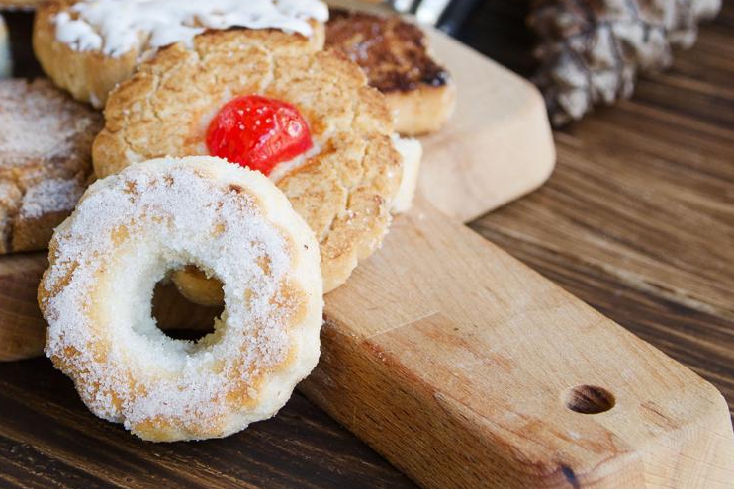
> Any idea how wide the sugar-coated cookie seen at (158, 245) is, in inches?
Edge to edge, the sugar-coated cookie seen at (158, 245) spans 2.3in.
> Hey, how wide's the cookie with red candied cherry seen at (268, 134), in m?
The breadth of the cookie with red candied cherry seen at (268, 134) is about 0.068m.
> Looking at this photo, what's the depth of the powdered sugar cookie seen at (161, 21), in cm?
The range from the camera to the powdered sugar cookie seen at (161, 21) is 47.1cm.
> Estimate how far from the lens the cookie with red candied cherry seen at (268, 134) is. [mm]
From the viewpoint of this photo, the cookie with red candied cherry seen at (268, 134) is 432mm away.
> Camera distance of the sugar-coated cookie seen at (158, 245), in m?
The z-distance from the camera to the sugar-coated cookie seen at (158, 245) is 0.415m.
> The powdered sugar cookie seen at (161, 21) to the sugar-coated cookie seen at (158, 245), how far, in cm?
The distance from the powdered sugar cookie seen at (161, 21) to the sugar-coated cookie seen at (158, 245) is 7.7cm.
